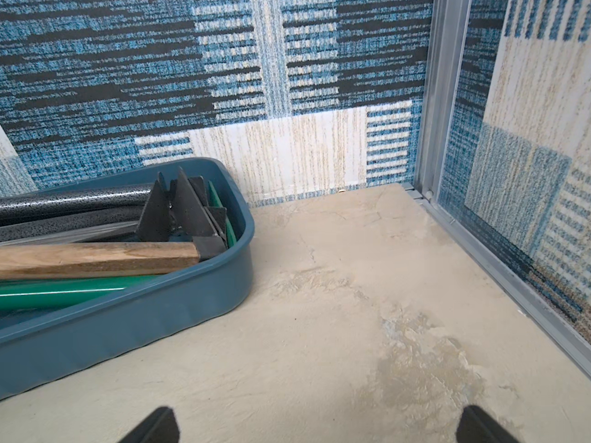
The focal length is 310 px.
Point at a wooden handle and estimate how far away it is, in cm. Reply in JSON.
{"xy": [134, 259], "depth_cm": 26.7}
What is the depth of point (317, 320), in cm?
28.6
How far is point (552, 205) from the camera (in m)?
0.300
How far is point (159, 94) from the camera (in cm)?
39.1
